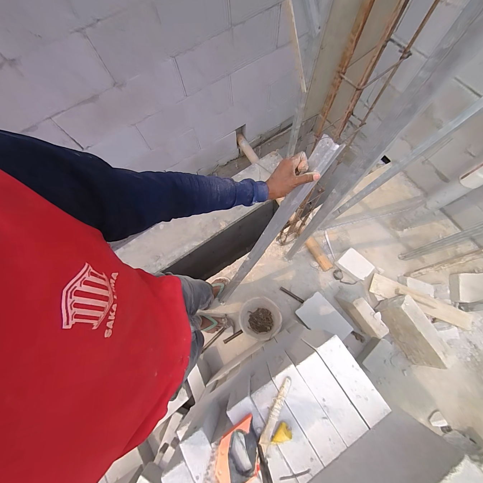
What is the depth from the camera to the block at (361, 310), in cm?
124.8
